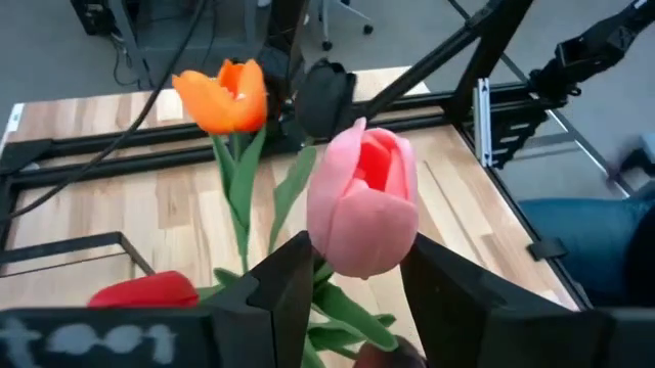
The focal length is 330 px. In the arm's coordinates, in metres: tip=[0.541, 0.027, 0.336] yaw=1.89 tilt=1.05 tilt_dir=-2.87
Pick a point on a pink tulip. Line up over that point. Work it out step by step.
Pink tulip: at (363, 199)
Going straight down, the gripper lands at: (360, 244)
Error right in the picture ≈ -0.004 m
Error up in the picture ≈ -0.003 m
Picture right, in the arm's axes = (cos(yaw), sin(yaw)) = (cos(1.89), sin(1.89)) = (-0.314, 0.949)
Picture up, in the arm's axes = (-sin(yaw), cos(yaw)) = (-0.949, -0.314)
Move = error right × picture right + error up × picture up = -0.004 × (-0.314, 0.949) + (-0.003) × (-0.949, -0.314) = (0.004, -0.003) m
Target = tip + move = (0.541, 0.027) + (0.004, -0.003) = (0.545, 0.024) m
Length of the move = √(0.004² + (-0.003)²) = 0.005 m
Lined up before the move (within 0.02 m)? 0.005 < 0.02, so yes
